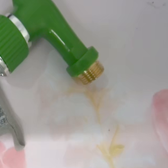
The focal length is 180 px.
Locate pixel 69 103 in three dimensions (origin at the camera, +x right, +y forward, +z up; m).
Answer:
(-0.015, 0.174, -0.017)

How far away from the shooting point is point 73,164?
0.572ft

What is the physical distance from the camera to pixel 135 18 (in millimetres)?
198

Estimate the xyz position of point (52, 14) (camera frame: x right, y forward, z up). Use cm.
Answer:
(-2.6, 14.7, 5.0)

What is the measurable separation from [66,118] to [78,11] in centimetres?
9.2

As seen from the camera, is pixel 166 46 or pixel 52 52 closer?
pixel 52 52

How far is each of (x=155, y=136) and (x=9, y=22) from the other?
16.9cm

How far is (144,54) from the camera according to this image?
0.658 ft

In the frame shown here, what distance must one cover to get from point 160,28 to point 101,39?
0.185ft

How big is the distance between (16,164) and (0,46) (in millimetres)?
104

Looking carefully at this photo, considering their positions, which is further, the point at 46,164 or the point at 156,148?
the point at 156,148

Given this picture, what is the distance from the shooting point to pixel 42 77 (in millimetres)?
165

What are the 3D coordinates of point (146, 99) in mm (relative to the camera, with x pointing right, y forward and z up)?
(55, 201, -16)

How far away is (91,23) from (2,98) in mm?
104

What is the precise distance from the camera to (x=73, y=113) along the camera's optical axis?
0.576ft

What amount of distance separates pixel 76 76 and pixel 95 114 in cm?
4.4

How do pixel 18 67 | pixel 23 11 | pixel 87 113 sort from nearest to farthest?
pixel 23 11
pixel 18 67
pixel 87 113

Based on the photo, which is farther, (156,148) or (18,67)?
(156,148)

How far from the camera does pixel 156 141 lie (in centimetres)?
20.4

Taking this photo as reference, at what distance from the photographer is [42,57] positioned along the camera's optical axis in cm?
16.6

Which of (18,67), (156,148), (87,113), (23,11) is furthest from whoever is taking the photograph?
(156,148)

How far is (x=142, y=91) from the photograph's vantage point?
19.9 centimetres

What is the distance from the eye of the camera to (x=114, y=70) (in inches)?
7.49
